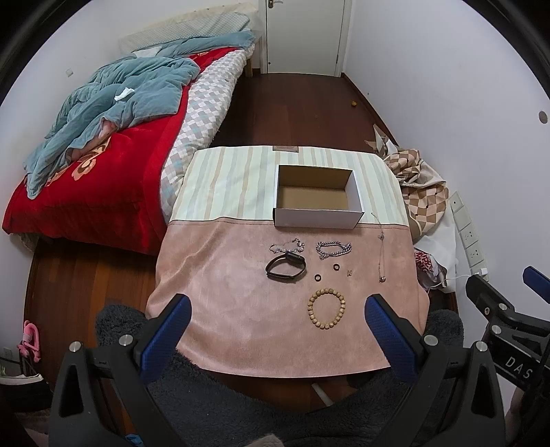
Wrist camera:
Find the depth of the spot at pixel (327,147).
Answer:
approx. 49.4 inches
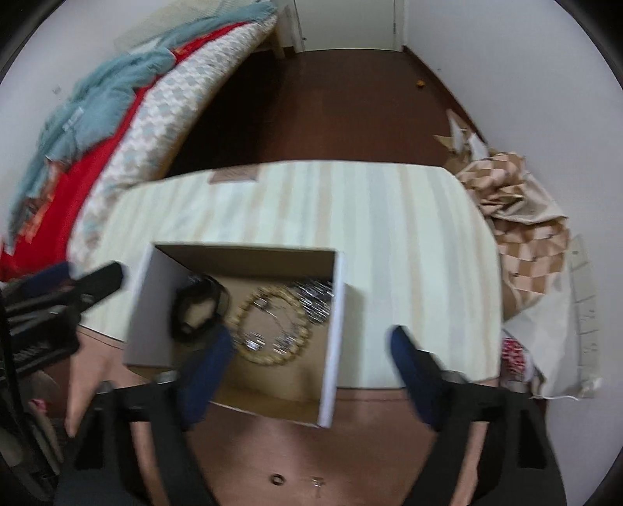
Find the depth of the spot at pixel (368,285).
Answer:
approx. 8.8 inches
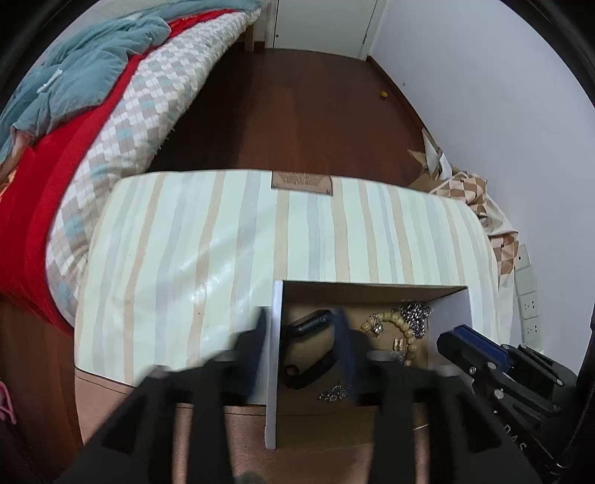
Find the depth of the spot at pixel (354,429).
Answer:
approx. 6.8 inches
